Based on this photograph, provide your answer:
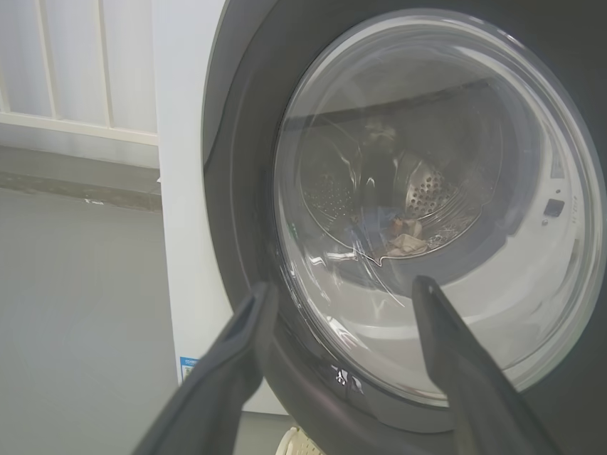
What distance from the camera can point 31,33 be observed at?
1007mm

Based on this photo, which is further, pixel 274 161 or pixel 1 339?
pixel 1 339

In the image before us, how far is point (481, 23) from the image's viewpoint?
0.307 meters

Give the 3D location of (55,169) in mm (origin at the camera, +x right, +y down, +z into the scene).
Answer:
(-771, -182, 1176)

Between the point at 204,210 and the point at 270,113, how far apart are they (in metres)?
0.146

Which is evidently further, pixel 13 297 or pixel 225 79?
pixel 13 297

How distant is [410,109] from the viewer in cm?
38.2

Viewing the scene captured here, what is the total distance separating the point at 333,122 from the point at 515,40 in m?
0.203

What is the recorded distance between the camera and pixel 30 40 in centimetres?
101.7

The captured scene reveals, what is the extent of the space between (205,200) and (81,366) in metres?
0.482

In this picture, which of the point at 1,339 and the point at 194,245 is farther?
the point at 1,339

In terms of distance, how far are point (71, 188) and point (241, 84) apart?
1.045 meters

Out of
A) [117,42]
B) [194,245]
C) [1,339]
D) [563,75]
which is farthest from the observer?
[117,42]

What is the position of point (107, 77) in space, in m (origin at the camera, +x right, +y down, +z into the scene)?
(-0.549, -0.423, 1.038)

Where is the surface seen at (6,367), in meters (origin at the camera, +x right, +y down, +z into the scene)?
(-0.510, 0.241, 0.648)

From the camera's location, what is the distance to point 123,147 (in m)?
1.209

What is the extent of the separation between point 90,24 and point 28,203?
1.838ft

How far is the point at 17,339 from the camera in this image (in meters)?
0.703

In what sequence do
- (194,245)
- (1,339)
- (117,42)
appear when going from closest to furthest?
(194,245), (1,339), (117,42)

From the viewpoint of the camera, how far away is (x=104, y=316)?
0.780m

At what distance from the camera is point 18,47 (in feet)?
3.378

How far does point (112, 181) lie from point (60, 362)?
65.2 centimetres

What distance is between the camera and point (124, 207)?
1.171 meters
